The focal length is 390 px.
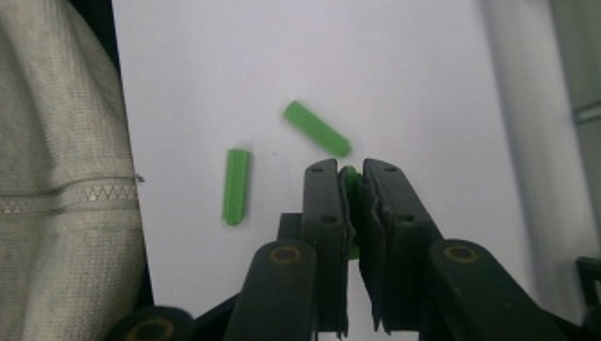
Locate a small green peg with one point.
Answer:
(349, 175)

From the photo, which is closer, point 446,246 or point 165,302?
point 446,246

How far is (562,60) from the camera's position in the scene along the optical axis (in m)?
0.130

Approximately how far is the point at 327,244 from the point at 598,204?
107 mm

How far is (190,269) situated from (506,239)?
108 millimetres

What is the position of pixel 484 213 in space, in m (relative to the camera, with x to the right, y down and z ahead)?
(0.063, 0.015, 0.131)

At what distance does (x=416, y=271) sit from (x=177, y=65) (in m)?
0.109

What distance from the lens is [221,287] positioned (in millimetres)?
136

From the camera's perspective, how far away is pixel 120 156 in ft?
0.533

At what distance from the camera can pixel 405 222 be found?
7.1 cm

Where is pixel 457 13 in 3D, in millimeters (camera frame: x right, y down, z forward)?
(55, -55, 134)

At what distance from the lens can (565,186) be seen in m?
0.129

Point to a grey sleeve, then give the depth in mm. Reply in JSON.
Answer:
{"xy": [17, 174], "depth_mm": 175}

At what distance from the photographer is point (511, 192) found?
0.429 ft

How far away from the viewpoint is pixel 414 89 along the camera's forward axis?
13.4 cm

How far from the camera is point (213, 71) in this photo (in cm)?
13.9

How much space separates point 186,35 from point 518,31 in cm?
11.7

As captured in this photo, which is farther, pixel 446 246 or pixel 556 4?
pixel 556 4

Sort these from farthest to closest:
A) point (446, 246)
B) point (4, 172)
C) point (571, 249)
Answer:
point (4, 172) > point (571, 249) > point (446, 246)
